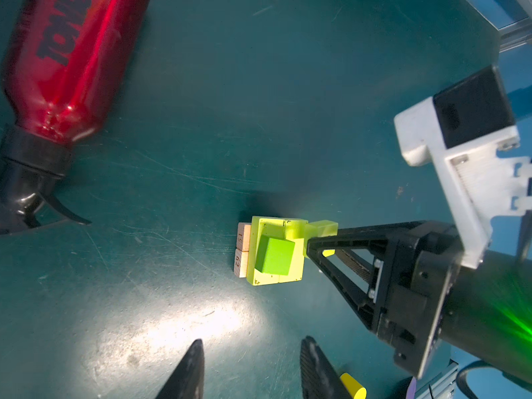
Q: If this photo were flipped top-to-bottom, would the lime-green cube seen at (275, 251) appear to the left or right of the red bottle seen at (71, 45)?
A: Right
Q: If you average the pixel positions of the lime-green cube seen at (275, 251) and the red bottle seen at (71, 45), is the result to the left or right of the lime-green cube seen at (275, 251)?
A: Left
